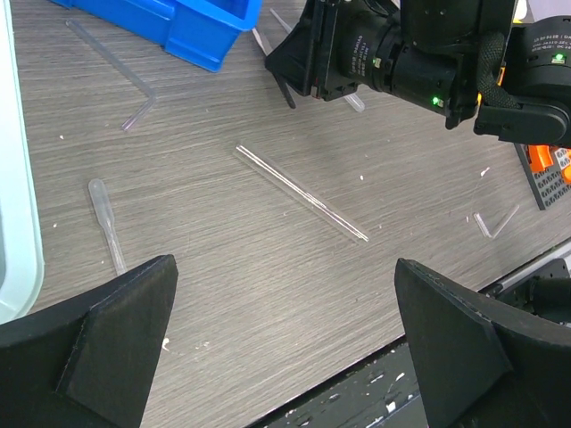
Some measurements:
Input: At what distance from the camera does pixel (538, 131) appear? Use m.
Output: 0.252 metres
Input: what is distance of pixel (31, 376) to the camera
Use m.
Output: 0.066 metres
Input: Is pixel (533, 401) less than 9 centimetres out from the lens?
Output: Yes
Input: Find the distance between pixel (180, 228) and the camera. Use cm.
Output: 34.9 centimetres
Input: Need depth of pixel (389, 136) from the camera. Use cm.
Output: 48.6 centimetres
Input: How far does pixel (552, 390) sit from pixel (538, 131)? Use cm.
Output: 24.5 centimetres
